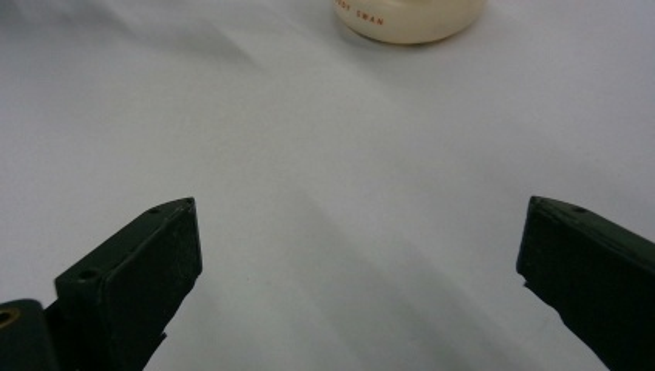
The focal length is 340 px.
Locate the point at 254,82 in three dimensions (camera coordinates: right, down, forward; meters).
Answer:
(-0.044, -0.063, 0.203)

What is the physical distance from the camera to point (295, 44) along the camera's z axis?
0.722 feet

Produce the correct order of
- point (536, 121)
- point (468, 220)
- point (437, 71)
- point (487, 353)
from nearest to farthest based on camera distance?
point (487, 353), point (468, 220), point (536, 121), point (437, 71)

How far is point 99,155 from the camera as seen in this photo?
181 millimetres

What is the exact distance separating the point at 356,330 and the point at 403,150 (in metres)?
0.09

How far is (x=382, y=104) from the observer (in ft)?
0.61

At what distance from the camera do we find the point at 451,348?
4.75 inches

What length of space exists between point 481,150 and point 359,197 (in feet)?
0.22

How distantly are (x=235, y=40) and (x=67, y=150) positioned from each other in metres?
0.12

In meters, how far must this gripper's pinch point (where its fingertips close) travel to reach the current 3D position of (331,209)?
0.04

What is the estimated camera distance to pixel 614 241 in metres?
0.07

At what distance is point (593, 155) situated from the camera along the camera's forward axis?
0.524 ft

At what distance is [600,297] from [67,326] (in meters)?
0.10

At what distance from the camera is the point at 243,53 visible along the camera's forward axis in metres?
0.22

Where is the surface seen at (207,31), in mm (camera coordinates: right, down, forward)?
(-83, -109, 234)

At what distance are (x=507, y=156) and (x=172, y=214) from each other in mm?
151

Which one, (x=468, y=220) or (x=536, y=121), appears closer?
(x=468, y=220)

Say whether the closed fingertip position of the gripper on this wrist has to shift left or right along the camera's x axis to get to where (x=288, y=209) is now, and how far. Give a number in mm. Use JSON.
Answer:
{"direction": "left", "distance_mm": 27}

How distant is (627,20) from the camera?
21.0 centimetres

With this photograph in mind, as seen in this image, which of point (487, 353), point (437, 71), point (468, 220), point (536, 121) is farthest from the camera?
point (437, 71)

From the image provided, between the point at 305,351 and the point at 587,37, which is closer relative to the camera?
the point at 305,351

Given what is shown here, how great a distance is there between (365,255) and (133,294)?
9.4 cm

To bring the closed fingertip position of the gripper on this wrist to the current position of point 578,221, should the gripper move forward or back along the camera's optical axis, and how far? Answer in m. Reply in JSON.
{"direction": "back", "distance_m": 0.040}

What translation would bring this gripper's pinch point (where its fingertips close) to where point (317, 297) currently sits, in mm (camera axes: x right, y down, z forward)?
(-12, 36, 21)

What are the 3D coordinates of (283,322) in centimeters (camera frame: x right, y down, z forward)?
(-1.6, 5.3, 12.9)

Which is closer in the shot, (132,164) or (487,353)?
(487,353)

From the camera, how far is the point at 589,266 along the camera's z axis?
0.07m
